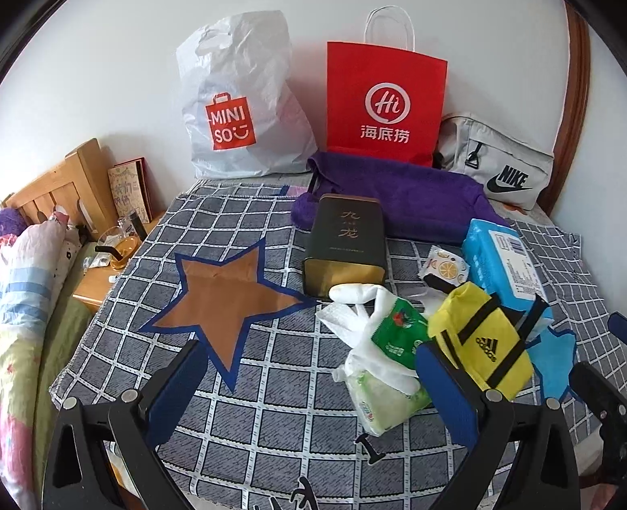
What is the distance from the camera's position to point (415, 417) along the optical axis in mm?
172

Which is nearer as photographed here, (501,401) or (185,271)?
(501,401)

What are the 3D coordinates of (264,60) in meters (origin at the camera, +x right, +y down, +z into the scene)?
(-0.075, -0.311, 0.301)

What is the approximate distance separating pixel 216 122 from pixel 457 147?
0.482 meters

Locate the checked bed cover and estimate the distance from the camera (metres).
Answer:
[275,415], 0.176 metres

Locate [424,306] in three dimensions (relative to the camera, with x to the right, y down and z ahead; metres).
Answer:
(0.100, 0.045, 0.206)

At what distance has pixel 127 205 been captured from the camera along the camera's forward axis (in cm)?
64.5

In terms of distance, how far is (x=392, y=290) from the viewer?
27.7 centimetres

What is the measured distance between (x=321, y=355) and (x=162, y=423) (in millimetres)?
174

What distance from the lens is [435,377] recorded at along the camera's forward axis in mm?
84

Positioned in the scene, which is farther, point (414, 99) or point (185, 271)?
point (414, 99)

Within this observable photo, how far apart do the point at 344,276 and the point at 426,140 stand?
1.239 feet

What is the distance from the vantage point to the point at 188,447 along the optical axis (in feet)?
0.472

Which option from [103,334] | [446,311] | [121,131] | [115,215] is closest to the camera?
[446,311]

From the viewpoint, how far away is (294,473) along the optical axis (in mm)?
138

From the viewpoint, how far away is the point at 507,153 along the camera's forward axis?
1.293ft

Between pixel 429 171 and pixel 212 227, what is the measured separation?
1.396 feet

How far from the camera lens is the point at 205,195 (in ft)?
1.359
